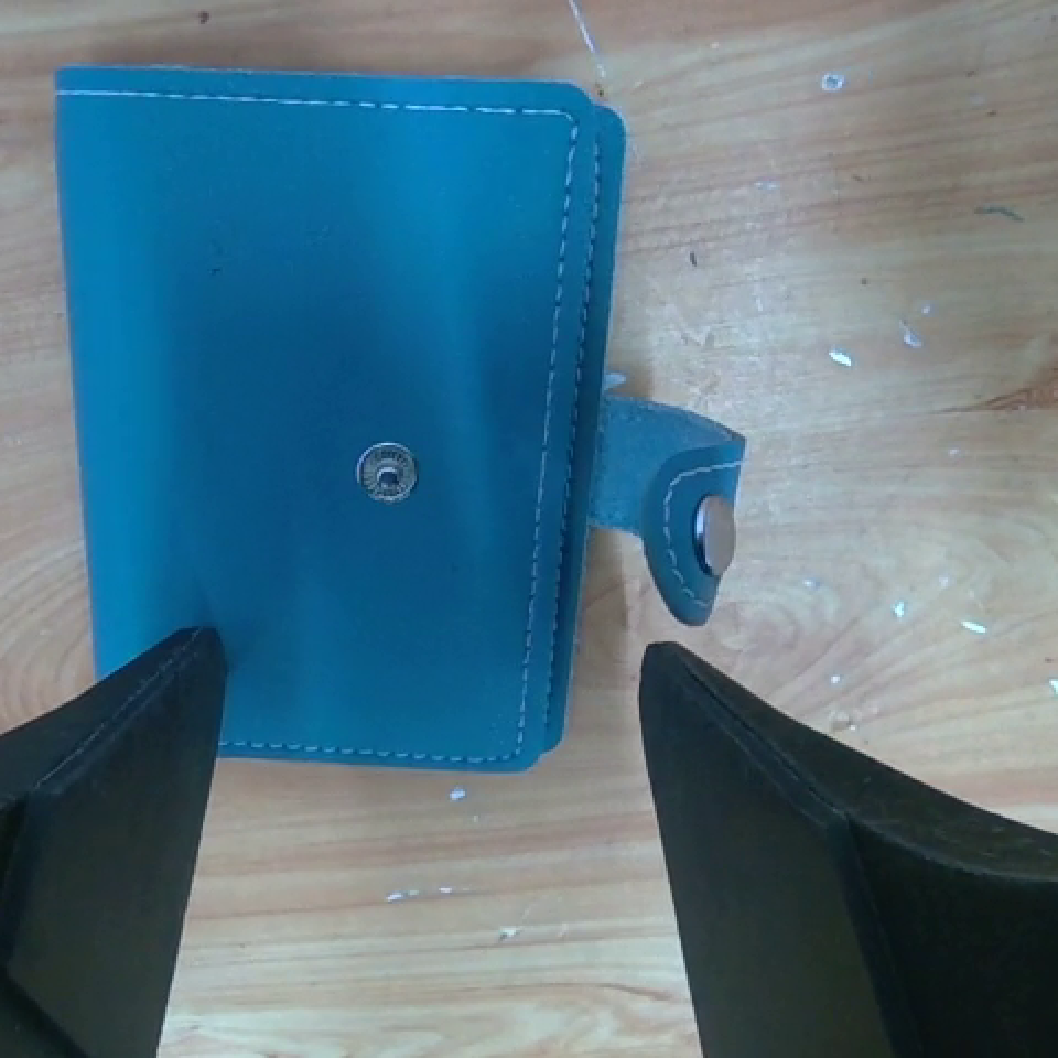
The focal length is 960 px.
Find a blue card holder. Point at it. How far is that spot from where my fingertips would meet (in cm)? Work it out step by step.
Where the fingertips would meet: at (439, 657), depth ≈ 14.9 cm
Blue card holder: at (320, 430), depth ≈ 13.6 cm
Forward = object depth - fingertip depth = 13.6 - 14.9 = -1.3 cm
Right of the fingertips ≈ -1.7 cm
Down from the fingertips ≈ -3.4 cm
Total distance = sqrt(forward^2 + right^2 + down^2) = sqrt((-1.3)^2 + (-1.7)^2 + (-3.4)^2) = 4.0 cm
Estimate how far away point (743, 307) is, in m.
0.15
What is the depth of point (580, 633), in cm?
16.5
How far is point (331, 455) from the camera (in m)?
0.14
